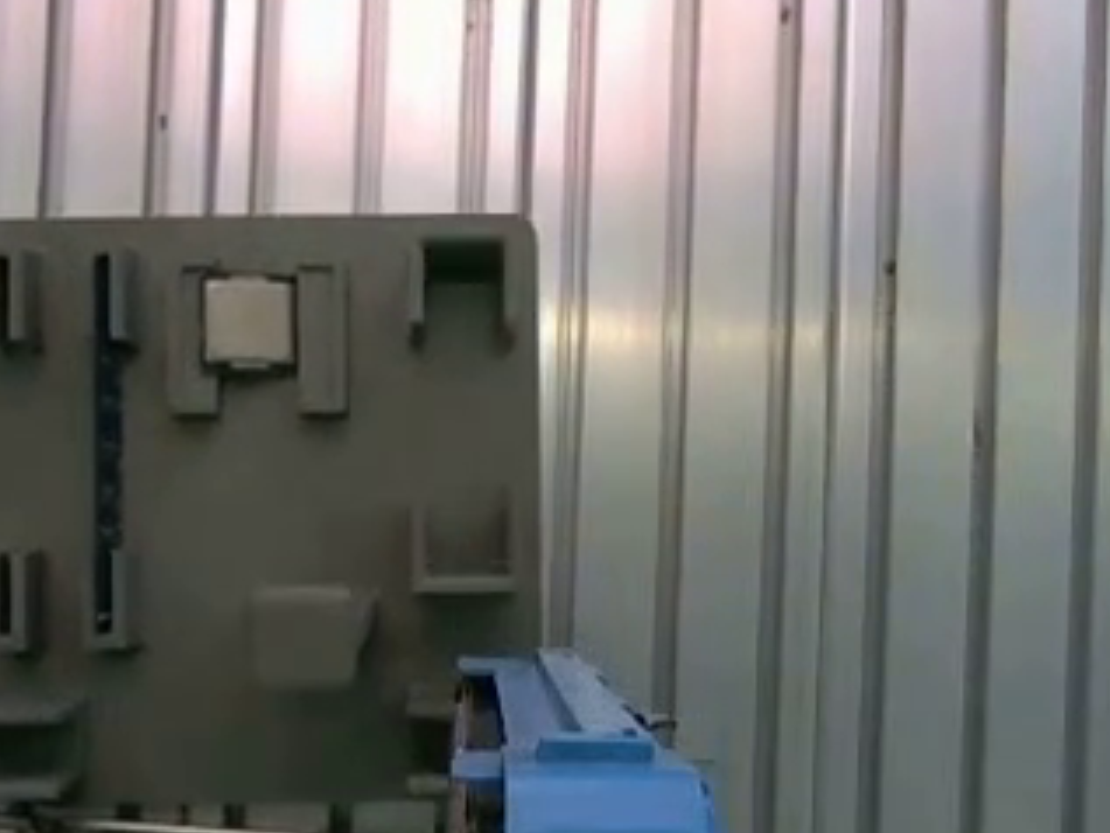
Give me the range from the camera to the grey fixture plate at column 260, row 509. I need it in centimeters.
51.6 cm.
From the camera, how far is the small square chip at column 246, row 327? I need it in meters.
0.508 m.
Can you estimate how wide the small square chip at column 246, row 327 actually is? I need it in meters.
0.032 m.
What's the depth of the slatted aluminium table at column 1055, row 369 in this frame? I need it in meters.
0.533 m.
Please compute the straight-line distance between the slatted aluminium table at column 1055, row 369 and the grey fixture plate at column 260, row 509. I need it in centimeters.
30.8 cm.
